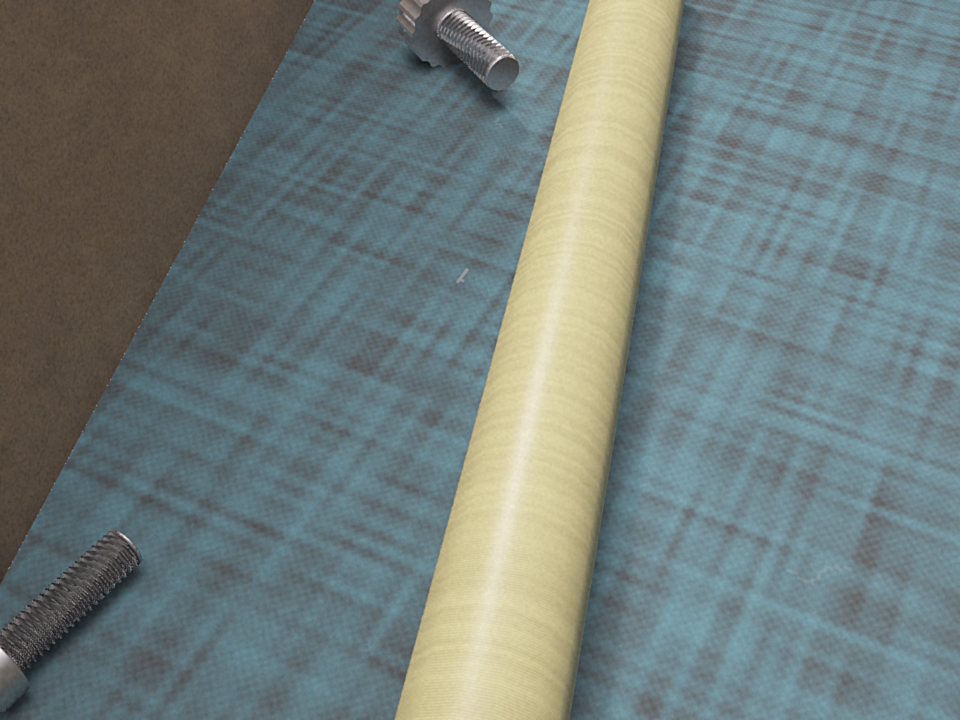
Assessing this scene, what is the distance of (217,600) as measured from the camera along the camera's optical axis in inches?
7.88

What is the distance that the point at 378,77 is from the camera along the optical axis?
0.312 m

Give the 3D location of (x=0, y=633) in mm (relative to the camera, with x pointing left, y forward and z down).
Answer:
(76, 186, 43)

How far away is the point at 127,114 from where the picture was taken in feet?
0.747

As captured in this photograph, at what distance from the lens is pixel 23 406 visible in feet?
0.664

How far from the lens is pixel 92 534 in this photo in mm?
210

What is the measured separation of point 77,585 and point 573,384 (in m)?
0.089

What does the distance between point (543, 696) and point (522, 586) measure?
0.054ft

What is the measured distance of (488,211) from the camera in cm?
27.3

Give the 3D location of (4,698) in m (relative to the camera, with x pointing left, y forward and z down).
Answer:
(0.073, 0.180, 0.052)

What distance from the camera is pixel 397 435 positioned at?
22.6 centimetres

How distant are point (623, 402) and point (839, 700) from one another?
7.0 cm

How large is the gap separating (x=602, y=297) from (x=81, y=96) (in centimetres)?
10.0

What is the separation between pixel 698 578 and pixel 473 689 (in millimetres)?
58

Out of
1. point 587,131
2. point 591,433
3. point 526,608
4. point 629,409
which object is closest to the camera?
point 526,608

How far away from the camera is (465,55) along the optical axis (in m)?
0.296

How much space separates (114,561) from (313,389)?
55 mm

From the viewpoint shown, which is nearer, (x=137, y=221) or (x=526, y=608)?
(x=526, y=608)

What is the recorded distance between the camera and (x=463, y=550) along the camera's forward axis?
18.0cm

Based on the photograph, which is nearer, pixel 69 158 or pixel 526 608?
pixel 526 608

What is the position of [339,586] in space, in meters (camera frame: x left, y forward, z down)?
(0.024, 0.202, 0.039)

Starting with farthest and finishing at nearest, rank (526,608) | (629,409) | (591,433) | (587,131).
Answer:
(587,131) → (629,409) → (591,433) → (526,608)

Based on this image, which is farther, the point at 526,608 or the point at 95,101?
the point at 95,101
